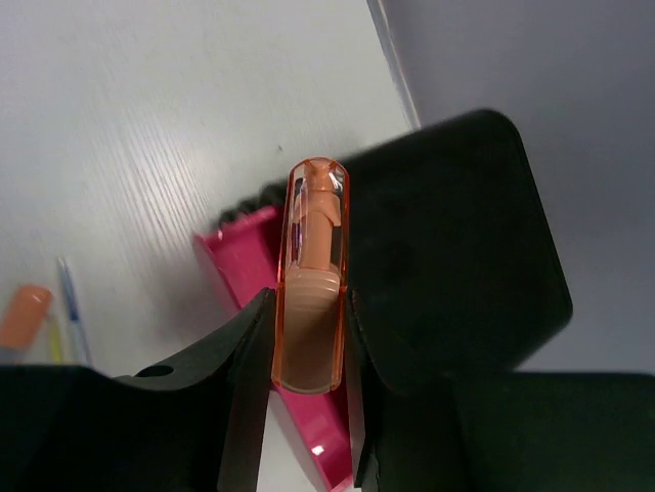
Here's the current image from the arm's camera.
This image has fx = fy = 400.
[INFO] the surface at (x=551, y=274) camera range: 30 cm
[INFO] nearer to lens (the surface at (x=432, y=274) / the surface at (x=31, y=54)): the surface at (x=432, y=274)
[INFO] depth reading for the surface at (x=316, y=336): 14 cm
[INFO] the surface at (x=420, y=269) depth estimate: 24 cm
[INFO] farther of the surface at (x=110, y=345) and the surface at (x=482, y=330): the surface at (x=110, y=345)
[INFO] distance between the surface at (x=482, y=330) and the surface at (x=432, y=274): 6 cm
